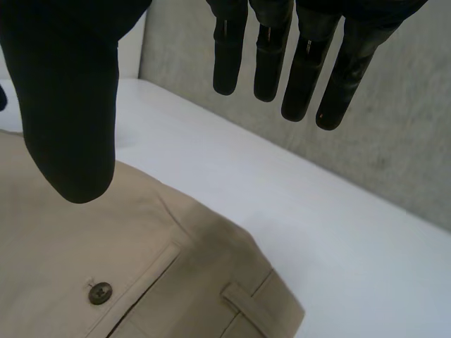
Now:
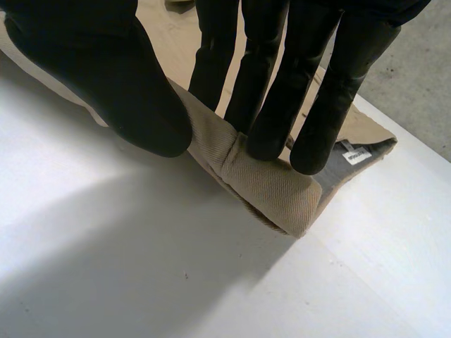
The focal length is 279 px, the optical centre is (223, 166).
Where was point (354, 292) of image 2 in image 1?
out of view
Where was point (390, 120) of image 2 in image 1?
[395, 208]
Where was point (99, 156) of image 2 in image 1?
out of view
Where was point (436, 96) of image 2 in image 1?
[435, 181]
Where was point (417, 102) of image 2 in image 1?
[418, 188]
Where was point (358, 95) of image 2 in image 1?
[356, 187]
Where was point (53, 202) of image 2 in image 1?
out of view
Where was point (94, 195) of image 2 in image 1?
out of view
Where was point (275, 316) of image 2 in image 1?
out of view
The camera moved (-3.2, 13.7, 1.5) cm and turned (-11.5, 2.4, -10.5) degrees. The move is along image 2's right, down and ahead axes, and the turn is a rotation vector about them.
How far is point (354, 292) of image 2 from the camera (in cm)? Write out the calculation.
Match in image 1: out of view, so can't triangulate
Depth by eye ≈ 17.7 cm
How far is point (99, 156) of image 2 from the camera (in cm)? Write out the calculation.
Match in image 1: out of view, so can't triangulate
Depth by eye ≈ 16.2 cm
